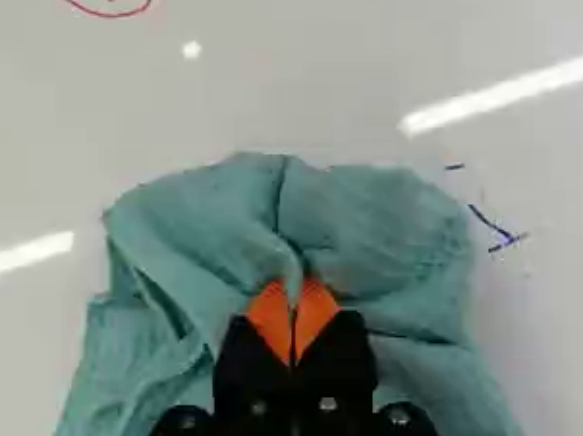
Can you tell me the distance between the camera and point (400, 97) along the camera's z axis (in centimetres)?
24.6

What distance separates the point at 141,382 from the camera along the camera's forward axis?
18.2 centimetres

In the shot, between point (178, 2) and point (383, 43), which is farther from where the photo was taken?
point (178, 2)

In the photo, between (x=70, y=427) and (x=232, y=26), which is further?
(x=232, y=26)

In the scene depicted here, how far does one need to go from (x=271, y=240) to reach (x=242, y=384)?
0.223ft

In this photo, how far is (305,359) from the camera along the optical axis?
0.463ft

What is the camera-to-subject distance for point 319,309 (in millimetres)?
164

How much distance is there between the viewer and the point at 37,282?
0.24 meters

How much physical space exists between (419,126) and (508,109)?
4.5cm

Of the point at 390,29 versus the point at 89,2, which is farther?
the point at 89,2

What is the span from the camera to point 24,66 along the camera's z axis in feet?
0.92

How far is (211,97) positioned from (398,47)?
107 mm

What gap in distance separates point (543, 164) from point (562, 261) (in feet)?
0.16

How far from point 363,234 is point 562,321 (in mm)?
102

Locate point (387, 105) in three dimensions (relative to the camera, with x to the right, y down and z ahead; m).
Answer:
(0.051, -0.060, 0.245)

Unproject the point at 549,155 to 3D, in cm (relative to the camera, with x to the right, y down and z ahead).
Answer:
(12.7, -3.1, 22.6)

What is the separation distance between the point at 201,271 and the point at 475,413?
0.385 feet

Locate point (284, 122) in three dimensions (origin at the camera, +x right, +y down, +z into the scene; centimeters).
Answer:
(-0.4, -5.1, 25.0)

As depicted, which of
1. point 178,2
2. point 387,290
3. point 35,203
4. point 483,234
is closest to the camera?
point 387,290

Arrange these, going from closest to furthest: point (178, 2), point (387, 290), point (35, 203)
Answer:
point (387, 290), point (35, 203), point (178, 2)

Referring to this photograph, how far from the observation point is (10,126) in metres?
0.27

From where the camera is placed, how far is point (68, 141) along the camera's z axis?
0.26m

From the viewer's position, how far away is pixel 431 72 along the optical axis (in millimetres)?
247
